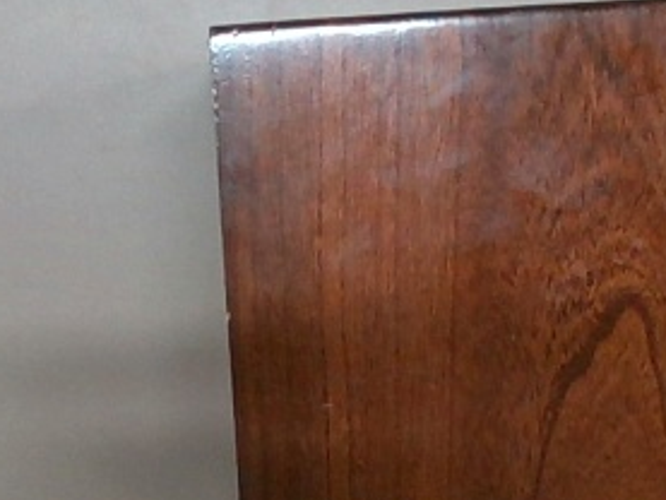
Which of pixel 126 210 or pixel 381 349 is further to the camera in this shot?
pixel 126 210

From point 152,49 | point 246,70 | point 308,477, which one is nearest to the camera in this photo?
point 246,70

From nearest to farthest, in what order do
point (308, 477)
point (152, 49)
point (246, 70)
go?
point (246, 70) → point (308, 477) → point (152, 49)

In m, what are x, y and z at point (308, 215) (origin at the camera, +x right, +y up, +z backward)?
(-0.010, 0.014, -0.359)

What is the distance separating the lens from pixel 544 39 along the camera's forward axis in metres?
0.36

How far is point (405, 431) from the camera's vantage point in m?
0.38

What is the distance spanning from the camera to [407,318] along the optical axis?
36.9 centimetres

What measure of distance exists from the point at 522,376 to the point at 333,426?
76 millimetres

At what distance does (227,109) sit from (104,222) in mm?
233

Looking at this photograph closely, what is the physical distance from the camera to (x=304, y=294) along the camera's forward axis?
0.36 meters

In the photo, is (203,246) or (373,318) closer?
(373,318)

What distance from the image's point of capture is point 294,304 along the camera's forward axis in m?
0.36

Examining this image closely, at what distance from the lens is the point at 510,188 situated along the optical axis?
366 millimetres

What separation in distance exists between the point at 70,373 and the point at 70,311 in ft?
0.13

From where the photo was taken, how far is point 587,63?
1.191ft

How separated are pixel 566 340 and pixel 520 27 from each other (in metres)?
0.12

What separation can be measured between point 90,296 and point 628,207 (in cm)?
32.8

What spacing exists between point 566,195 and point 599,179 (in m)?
0.01

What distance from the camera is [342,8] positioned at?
55.5 centimetres

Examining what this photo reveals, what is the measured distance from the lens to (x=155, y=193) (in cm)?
56.0

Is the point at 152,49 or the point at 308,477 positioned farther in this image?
the point at 152,49

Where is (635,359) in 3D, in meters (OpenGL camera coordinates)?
(0.115, -0.042, -0.381)

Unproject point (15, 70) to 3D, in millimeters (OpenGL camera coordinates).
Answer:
(-192, 108, -539)
